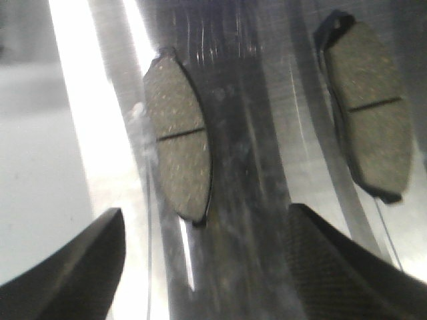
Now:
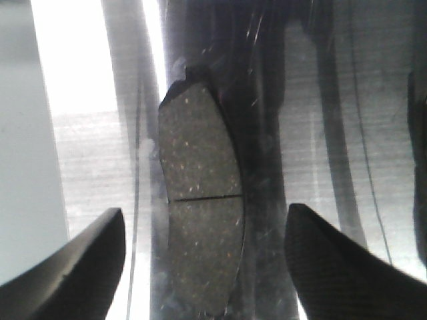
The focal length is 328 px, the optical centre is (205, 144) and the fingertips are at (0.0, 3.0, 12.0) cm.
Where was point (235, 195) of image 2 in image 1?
[200, 128]
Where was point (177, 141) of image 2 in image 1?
[157, 95]
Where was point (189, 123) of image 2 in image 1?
[164, 82]
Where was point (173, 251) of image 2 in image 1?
[163, 176]
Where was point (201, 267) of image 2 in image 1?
[183, 184]
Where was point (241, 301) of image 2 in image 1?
[218, 215]
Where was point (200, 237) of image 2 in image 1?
[180, 162]
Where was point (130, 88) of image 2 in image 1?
[122, 69]
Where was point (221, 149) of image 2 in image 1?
[187, 97]
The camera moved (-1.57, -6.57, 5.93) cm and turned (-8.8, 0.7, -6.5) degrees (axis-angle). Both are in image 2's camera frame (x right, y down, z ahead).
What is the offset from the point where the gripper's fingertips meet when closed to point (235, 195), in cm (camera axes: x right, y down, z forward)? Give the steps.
Same point in image 1: (200, 128)
Lens distortion: small
Without the rotation = (200, 128) rotated by (8.8, -0.7, 6.5) degrees = (201, 76)
Parallax in y = 76 - 195 = -119 px
Pixels from centre = 76 - 144 = -68 px
Depth = (focal length * move down - pixels from centre * move ahead) / parallax = (328 * (-6.57) - (-68) * 5.93) / (-119) = (-2154.96 - (-403.24)) / (-119) = -1751.72 / (-119) = 14.7 cm
Right of the camera = (x - centre x) * depth / focal length = (235 - 205) * 14.7 / 328 = 1.3 cm
Down from the camera = (y - centre y) * depth / focal length = (195 - 144) * 14.7 / 328 = 2.3 cm
From the fingertips = (right, down, depth) - fingertips = (1.3, 2.3, 14.7) - (0.0, 3.0, 12.0) = (1.3, -0.7, 2.7) cm
Would the fingertips close on that exact spot? no
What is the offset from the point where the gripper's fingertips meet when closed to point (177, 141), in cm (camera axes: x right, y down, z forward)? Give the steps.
Same point in image 1: (157, 95)
Lens distortion: small
Without the rotation = (157, 95) rotated by (8.8, -0.7, 6.5) degrees = (160, 36)
Parallax in y = 36 - 141 = -105 px
Pixels from centre = 36 - 144 = -108 px
Depth = (focal length * move down - pixels from centre * move ahead) / parallax = (328 * (-6.57) - (-108) * 5.93) / (-105) = (-2154.96 - (-640.44)) / (-105) = -1514.52 / (-105) = 14.4 cm
Right of the camera = (x - centre x) * depth / focal length = (177 - 205) * 14.4 / 328 = -1.2 cm
Down from the camera = (y - centre y) * depth / focal length = (141 - 144) * 14.4 / 328 = -0.1 cm
From the fingertips = (right, down, depth) - fingertips = (-1.2, -0.1, 14.4) - (0.0, 3.0, 12.0) = (-1.2, -3.1, 2.4) cm
Would the fingertips close on that exact spot? no
